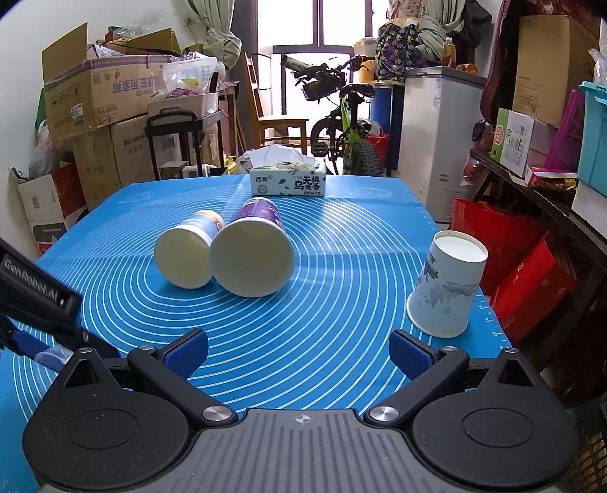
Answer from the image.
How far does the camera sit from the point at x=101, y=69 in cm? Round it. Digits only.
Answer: 50
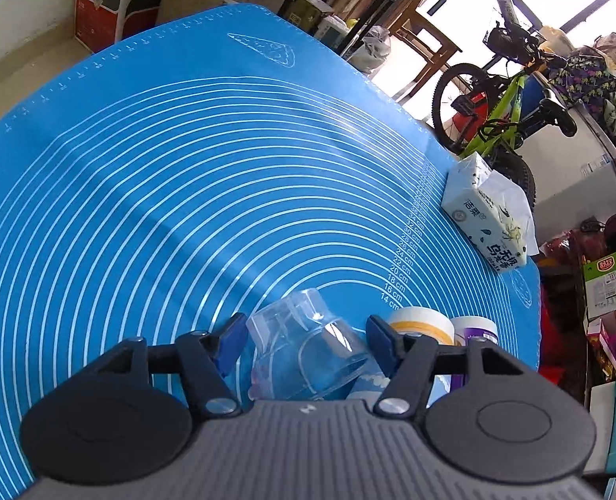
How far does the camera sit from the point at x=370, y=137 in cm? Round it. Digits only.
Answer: 30
